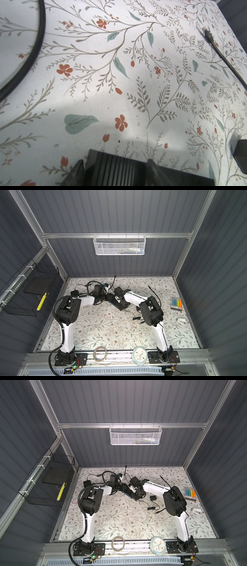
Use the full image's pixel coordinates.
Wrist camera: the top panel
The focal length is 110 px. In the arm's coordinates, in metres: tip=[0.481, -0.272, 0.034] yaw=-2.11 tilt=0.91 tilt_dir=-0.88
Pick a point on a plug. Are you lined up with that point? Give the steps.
Plug: at (206, 33)
Going straight down, the gripper lands at: (114, 167)
Gap right in the image ≈ 0.262 m
Gap up in the image ≈ 0.267 m
Image right, in the arm's axes = (cos(yaw), sin(yaw)) = (cos(-2.11), sin(-2.11)) = (-0.513, -0.858)
Image up, in the arm's axes = (-sin(yaw), cos(yaw)) = (0.858, -0.513)
Move = gap right * image right + gap up * image up = 0.262 * (-0.513, -0.858) + 0.267 * (0.858, -0.513) = (0.095, -0.362) m
Target = tip + move = (0.481, -0.272) + (0.095, -0.362) = (0.576, -0.634) m
Distance to move = sqrt(0.095^2 + (-0.362)^2) = 0.374 m
Lined up (within 0.02 m)? 0.374 >= 0.02, so no
